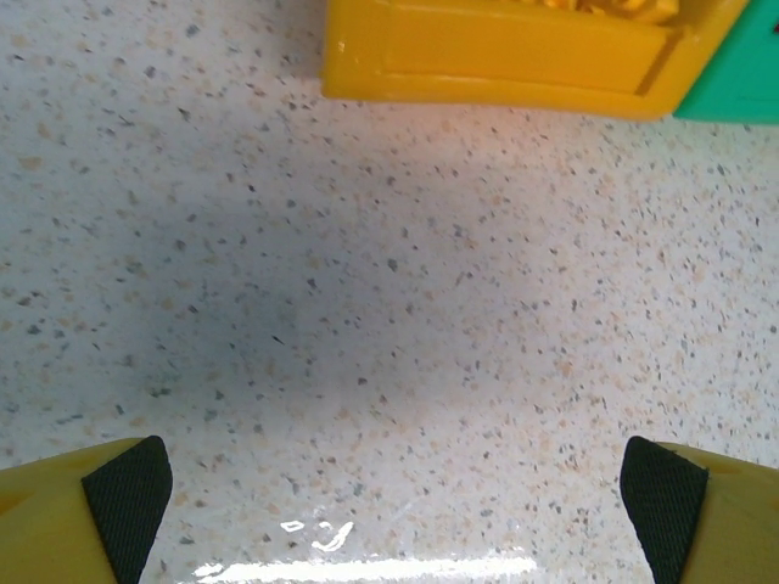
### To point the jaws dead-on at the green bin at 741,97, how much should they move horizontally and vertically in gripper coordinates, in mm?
Right by 116 mm; up by 59 mm.

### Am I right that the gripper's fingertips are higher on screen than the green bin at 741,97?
No.

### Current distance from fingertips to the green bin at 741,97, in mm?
Approximately 167 mm.

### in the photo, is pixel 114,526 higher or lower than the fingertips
Lower.

